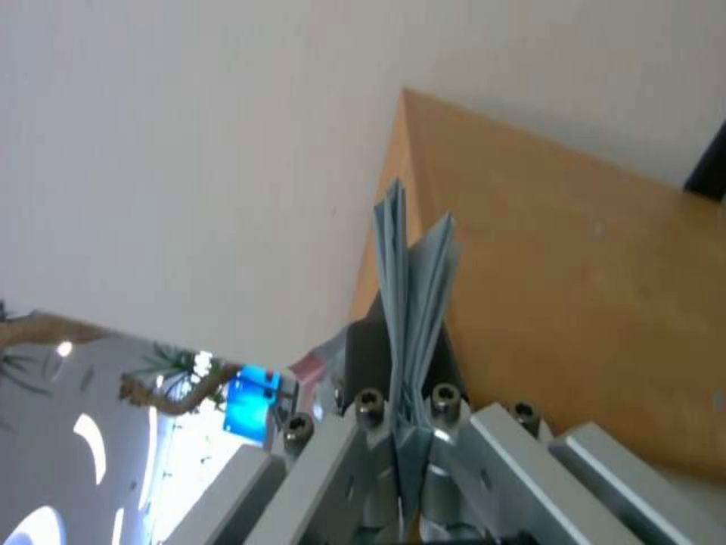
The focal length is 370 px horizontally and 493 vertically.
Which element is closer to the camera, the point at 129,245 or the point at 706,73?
the point at 706,73

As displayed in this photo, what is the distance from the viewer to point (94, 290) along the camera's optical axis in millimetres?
579

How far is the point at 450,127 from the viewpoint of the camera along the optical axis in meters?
0.358

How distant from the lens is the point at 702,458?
169 millimetres

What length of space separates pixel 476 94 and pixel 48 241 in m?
0.627

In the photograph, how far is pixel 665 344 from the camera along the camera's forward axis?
21.6 centimetres

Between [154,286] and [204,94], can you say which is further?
[154,286]

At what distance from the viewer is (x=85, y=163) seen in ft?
1.608

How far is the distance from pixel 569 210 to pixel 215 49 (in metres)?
0.399

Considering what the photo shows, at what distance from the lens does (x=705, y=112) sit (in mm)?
459

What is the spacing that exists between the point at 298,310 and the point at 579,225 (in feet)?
1.382

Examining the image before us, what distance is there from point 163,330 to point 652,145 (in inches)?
29.66

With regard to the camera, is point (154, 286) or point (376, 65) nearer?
point (376, 65)

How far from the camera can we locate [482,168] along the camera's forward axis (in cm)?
30.1

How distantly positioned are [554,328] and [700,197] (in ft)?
1.575

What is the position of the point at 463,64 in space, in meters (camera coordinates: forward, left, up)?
(0.435, -0.114, 0.183)

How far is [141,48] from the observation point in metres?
0.429

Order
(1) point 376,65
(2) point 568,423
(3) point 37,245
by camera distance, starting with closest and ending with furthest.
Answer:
(2) point 568,423
(1) point 376,65
(3) point 37,245

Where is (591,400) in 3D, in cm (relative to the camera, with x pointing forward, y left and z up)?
(15.9, -9.7, -4.2)

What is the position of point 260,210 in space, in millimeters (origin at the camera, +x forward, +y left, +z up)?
(517, 149, 64)

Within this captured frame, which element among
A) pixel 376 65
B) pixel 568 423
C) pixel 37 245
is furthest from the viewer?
pixel 37 245

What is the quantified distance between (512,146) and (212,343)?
1.700 feet

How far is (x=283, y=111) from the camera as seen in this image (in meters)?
0.459
